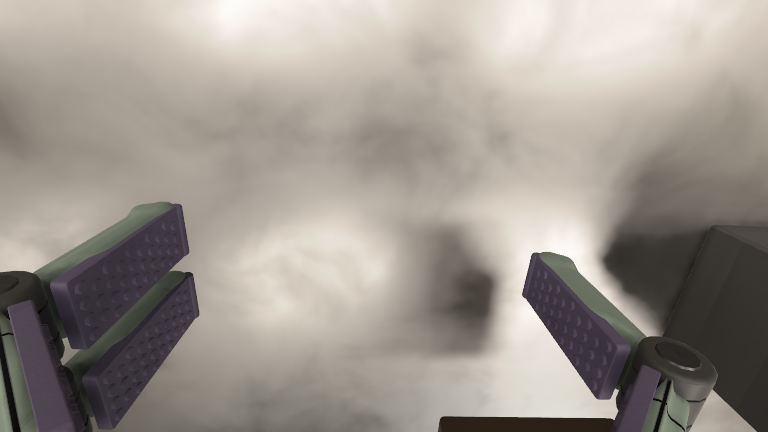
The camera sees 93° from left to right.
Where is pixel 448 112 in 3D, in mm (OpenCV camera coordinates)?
(30, -48, 170)

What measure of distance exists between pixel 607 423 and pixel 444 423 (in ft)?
0.24

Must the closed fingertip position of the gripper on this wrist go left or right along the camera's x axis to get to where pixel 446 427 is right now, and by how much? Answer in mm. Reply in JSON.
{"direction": "right", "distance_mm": 34}

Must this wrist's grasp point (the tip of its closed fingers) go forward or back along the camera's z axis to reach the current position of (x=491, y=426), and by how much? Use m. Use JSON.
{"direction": "forward", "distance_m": 0.025}

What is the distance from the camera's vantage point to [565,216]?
0.19 m

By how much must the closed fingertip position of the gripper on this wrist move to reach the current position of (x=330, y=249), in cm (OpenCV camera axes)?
(-2.1, -0.1, 6.4)

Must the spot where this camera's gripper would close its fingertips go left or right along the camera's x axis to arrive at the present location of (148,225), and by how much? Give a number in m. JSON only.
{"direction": "left", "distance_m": 0.059}

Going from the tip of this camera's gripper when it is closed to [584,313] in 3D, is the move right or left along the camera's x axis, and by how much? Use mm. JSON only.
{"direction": "right", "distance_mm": 63}

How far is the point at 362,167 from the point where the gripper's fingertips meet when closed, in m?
0.06

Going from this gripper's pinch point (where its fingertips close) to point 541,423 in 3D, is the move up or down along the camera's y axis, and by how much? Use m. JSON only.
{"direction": "down", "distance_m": 0.072}

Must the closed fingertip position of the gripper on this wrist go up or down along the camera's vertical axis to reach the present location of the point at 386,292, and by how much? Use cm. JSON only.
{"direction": "down", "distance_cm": 2.5}

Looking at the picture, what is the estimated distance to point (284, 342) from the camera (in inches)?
8.57

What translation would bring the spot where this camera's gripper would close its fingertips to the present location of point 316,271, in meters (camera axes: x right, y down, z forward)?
(-0.030, 0.012, 0.068)

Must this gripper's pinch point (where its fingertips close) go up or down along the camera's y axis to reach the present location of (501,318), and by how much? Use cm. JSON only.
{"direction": "down", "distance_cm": 4.2}

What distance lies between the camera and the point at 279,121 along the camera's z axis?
0.553ft

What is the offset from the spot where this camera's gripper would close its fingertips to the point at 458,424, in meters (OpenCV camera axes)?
(0.040, 0.071, 0.025)

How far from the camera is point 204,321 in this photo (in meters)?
0.21

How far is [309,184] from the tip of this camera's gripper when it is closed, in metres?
0.07
